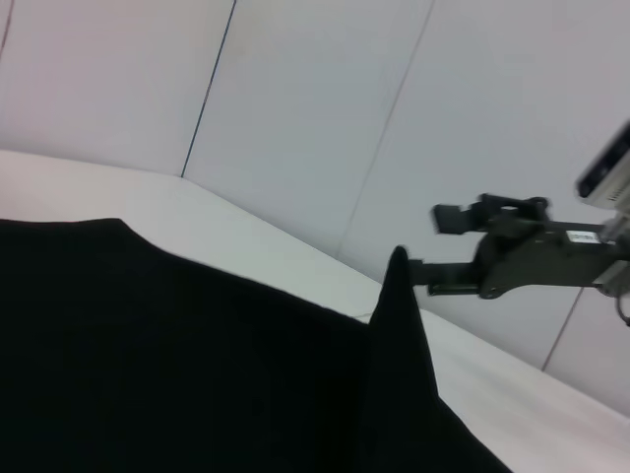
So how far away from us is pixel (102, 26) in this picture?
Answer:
About 0.915 m.
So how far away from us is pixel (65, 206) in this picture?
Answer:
About 0.744 m.
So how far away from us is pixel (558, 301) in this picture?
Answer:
About 0.812 m.
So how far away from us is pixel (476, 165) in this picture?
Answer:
About 0.864 m.
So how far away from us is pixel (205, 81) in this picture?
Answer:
About 1.080 m.
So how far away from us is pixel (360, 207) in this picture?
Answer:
About 0.966 m.
